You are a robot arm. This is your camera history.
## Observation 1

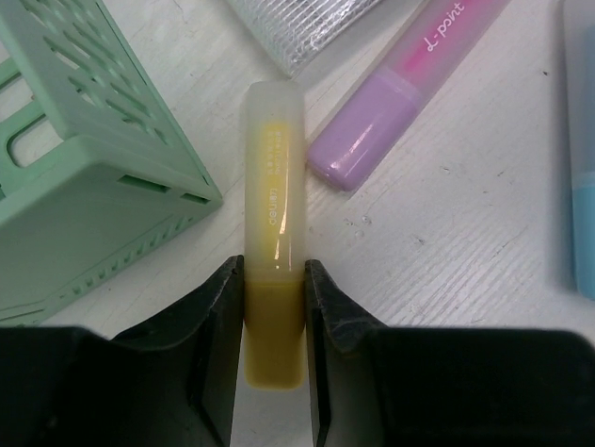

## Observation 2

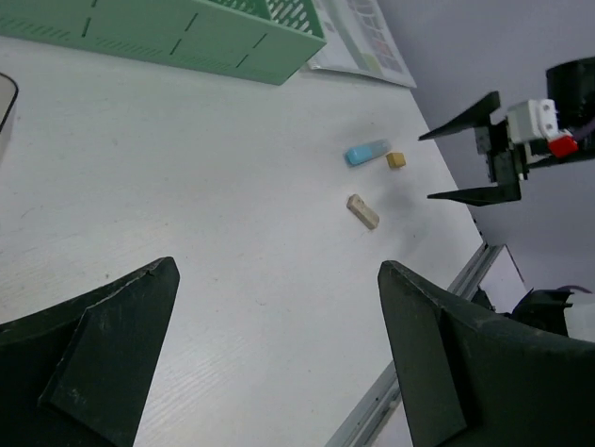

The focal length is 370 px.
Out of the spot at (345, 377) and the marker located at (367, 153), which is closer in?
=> The spot at (345, 377) is closer to the camera.
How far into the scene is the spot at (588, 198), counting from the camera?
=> I'd say 68.8cm.
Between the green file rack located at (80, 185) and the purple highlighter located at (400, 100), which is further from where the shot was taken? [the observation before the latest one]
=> Looks like the purple highlighter.
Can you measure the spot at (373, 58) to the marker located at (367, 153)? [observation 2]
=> About 22.7cm apart.
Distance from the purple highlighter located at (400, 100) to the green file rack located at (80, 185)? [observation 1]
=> Approximately 11.0cm.
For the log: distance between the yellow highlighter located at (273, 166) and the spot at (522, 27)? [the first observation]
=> 11.3cm or so.
